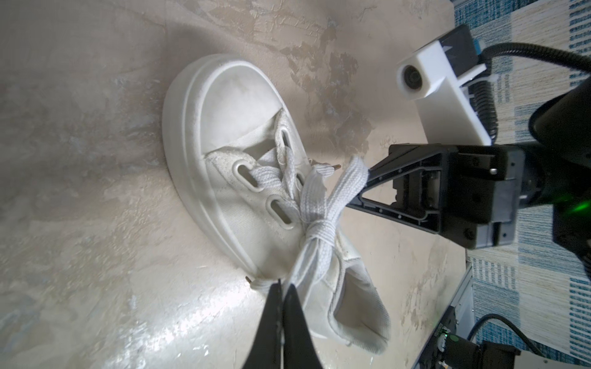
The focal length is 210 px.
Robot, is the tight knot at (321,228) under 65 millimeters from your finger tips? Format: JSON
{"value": true}

